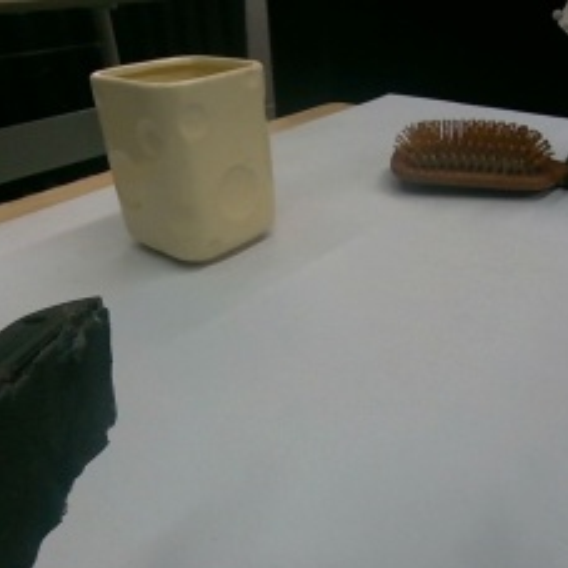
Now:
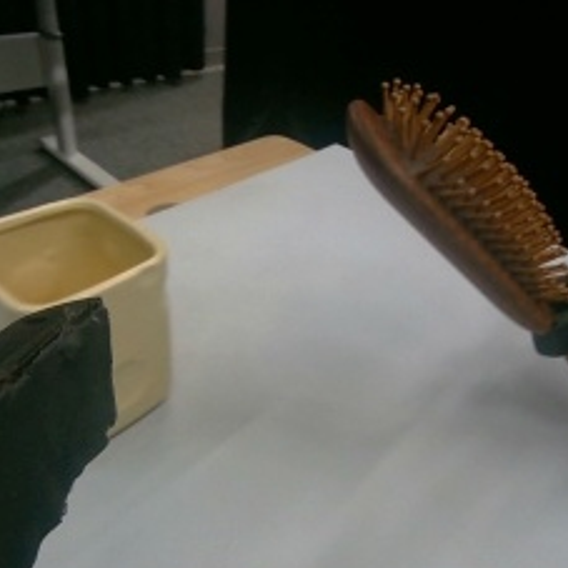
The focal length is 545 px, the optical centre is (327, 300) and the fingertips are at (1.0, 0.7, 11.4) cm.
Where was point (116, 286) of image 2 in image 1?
[226, 76]
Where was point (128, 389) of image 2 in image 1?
[238, 200]
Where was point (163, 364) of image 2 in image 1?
[268, 189]
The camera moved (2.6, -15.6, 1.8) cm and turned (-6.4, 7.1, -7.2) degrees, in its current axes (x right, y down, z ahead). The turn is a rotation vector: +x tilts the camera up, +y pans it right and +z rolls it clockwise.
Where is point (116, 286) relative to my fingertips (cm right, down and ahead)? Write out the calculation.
Match in image 1: (226, 76)
Lens distortion: small
Without the rotation = (226, 76) rotated by (6.4, -7.1, 7.2) degrees = (182, -23)
Disparity in y = -23 - 286 = -309 px
Pixels from centre = -23 - 300 = -323 px
Depth = (focal length × move down - pixels from centre × move ahead) / disparity = (545 × (-15.6) - (-323) × 1.8) / (-309) = (-8502 - (-581.4)) / (-309) = -7920.6 / (-309) = 25.6 cm
Right of the camera = (x - centre x) × depth / focal length = (116 - 327) × 25.6 / 545 = -9.9 cm
Down from the camera = (y - centre y) × depth / focal length = (286 - 300) × 25.6 / 545 = -0.7 cm
Offset = (right, down, depth) - fingertips = (-9.9, -0.7, 25.6) - (1.0, 0.7, 11.4) = (-10.9, -1.4, 14.2) cm
Is that point where the fingertips would close? no
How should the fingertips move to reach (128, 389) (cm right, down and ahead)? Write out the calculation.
Match in image 1: (238, 200)
Lens distortion: small
Without the rotation = (238, 200) rotated by (6.4, -7.1, 7.2) degrees = (181, 116)
Disparity in y = 116 - 389 = -273 px
Pixels from centre = 116 - 300 = -184 px
Depth = (focal length × move down - pixels from centre × move ahead) / disparity = (545 × (-15.6) - (-184) × 1.8) / (-273) = (-8502 - (-331.2)) / (-273) = -8170.8 / (-273) = 29.9 cm
Right of the camera = (x - centre x) × depth / focal length = (128 - 327) × 29.9 / 545 = -10.9 cm
Down from the camera = (y - centre y) × depth / focal length = (389 - 300) × 29.9 / 545 = 4.9 cm
Offset = (right, down, depth) - fingertips = (-10.9, 4.9, 29.9) - (1.0, 0.7, 11.4) = (-11.9, 4.2, 18.5) cm
Is that point where the fingertips would close? no
